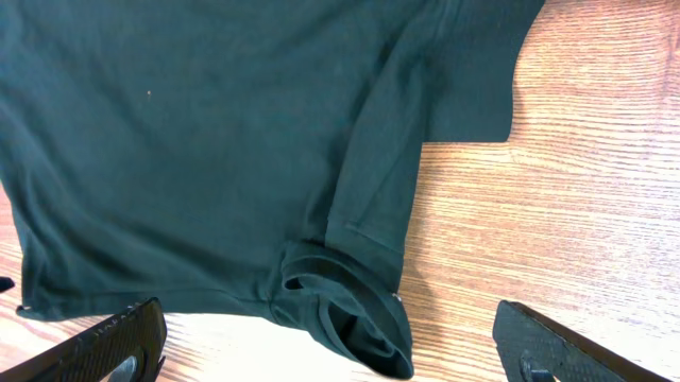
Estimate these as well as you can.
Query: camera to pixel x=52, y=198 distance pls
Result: ~41.0 cm
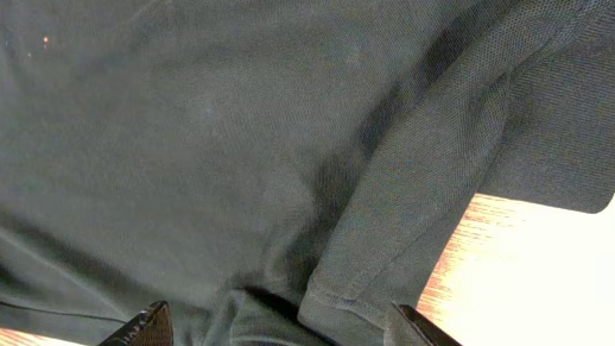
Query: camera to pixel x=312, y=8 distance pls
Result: ~19.3 cm
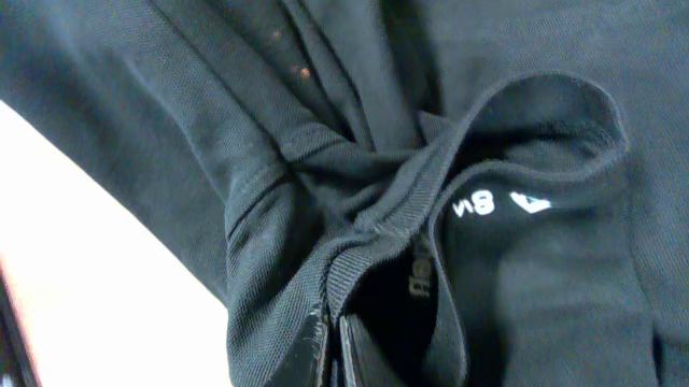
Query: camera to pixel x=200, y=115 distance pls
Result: ~13.6 cm
